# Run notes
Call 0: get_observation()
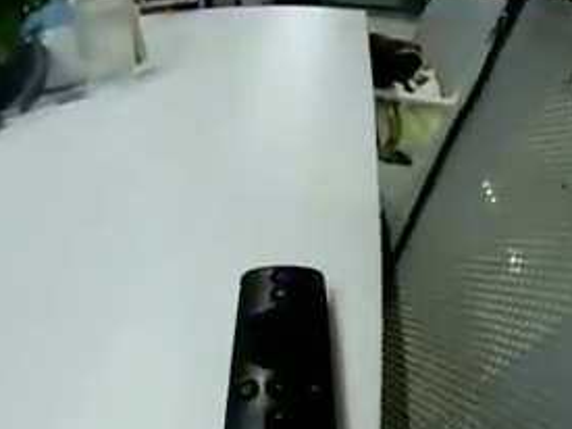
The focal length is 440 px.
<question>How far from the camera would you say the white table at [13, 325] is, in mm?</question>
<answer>185</answer>
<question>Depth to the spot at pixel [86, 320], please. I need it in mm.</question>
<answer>188</answer>
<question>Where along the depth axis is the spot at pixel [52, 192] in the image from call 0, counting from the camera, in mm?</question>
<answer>297</answer>
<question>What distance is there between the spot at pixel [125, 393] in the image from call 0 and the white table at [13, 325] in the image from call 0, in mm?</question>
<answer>81</answer>
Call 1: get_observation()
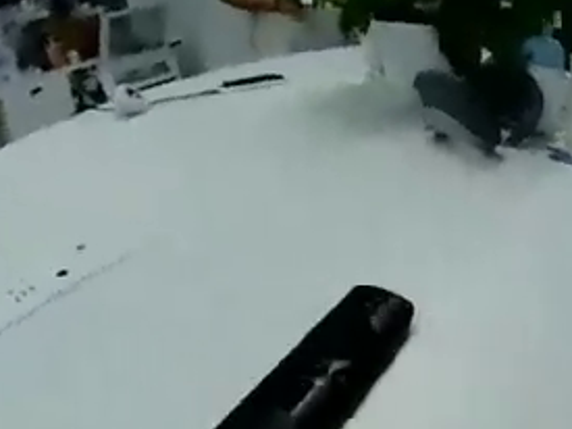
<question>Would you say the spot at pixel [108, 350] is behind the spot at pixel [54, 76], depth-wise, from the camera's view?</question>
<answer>no</answer>
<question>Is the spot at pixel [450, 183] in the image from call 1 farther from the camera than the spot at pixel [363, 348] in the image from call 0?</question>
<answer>yes</answer>
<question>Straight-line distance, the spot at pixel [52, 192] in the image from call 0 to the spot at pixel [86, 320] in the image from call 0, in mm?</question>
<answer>151</answer>
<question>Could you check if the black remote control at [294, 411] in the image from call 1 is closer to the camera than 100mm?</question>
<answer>no</answer>
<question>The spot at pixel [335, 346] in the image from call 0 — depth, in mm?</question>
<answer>173</answer>
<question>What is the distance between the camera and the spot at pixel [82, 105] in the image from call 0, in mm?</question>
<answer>483</answer>
